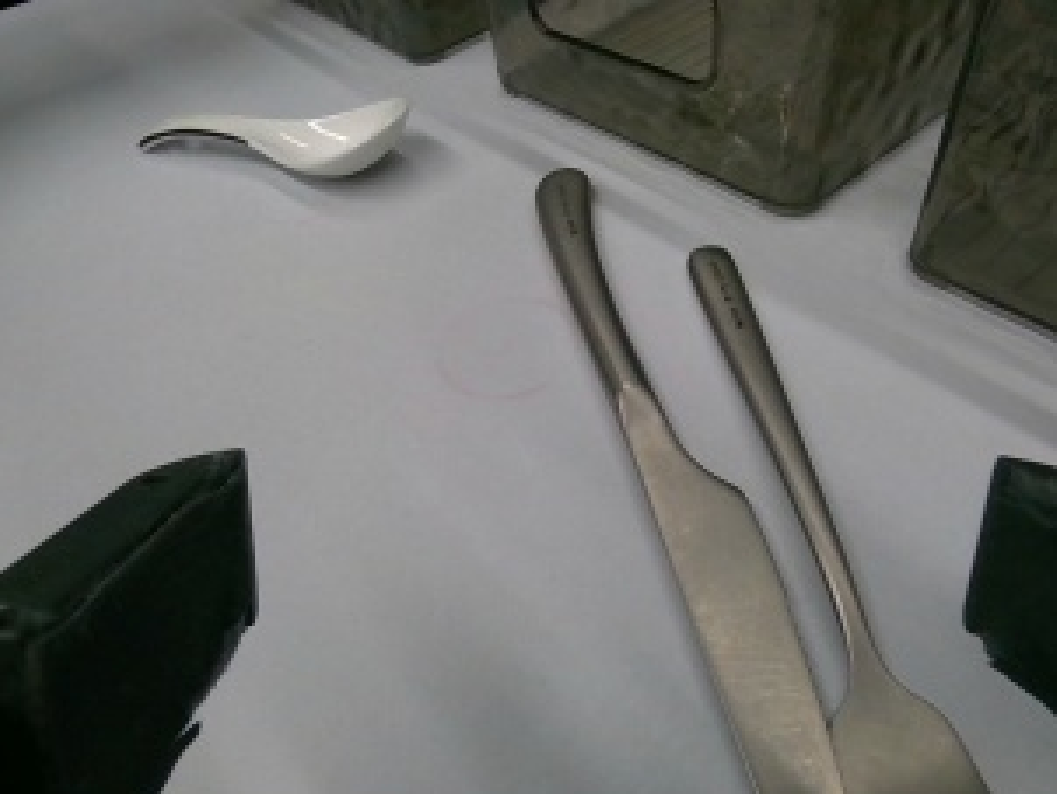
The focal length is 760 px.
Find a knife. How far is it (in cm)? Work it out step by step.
Pixel: (719, 557)
Edges: (656, 522), (741, 490)
Size in pixels = √((741 - 656)² + (522 - 490)²) = 91 px
Real size ≈ 2.0 cm
Depth = focal length · real size / size in pixels = 760 · 2.0 / 91 = 16.7 cm
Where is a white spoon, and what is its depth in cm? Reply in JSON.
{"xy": [327, 148], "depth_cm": 27.6}
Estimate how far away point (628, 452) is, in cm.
18.1
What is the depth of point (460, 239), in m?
0.247
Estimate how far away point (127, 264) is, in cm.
26.6
